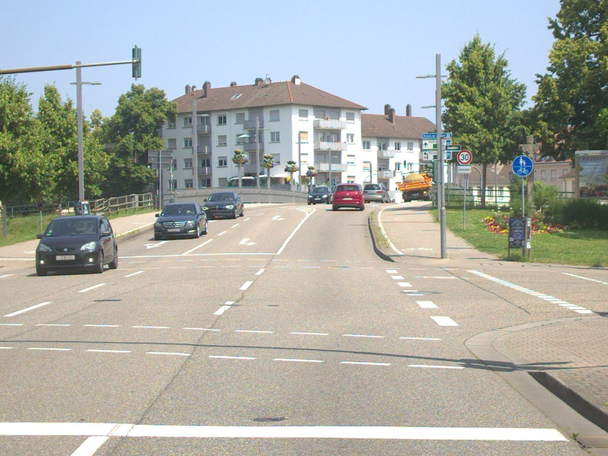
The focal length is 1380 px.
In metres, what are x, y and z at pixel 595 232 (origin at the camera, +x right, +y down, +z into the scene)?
(11.78, 0.17, 55.71)

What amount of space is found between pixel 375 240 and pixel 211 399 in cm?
4190

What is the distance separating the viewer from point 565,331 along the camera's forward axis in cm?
1803

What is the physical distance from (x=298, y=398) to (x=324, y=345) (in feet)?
14.9

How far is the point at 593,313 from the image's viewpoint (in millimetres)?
20702

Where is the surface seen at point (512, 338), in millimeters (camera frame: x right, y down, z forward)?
(2561, 1358, 16971)

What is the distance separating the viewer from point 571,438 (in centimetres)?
953

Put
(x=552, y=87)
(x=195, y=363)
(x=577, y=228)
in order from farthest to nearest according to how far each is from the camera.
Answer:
(x=552, y=87) > (x=577, y=228) > (x=195, y=363)

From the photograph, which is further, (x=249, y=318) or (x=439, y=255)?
(x=439, y=255)

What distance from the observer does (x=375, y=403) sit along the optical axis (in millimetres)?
10959

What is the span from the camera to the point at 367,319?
1956 centimetres

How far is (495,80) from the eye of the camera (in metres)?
74.4

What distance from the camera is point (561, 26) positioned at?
75795mm

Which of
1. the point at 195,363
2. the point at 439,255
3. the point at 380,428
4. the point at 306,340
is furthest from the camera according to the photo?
the point at 439,255

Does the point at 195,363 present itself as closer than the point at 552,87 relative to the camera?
Yes

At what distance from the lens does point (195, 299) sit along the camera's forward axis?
23.4 m

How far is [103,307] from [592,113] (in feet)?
187

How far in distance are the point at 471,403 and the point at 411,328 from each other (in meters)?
6.71

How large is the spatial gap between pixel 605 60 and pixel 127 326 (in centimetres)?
6324

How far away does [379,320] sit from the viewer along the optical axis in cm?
1928

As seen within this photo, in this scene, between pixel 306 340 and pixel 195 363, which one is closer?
pixel 195 363

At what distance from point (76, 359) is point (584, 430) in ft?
19.4

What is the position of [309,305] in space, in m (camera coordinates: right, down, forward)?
(0.09, 1.24, 22.25)
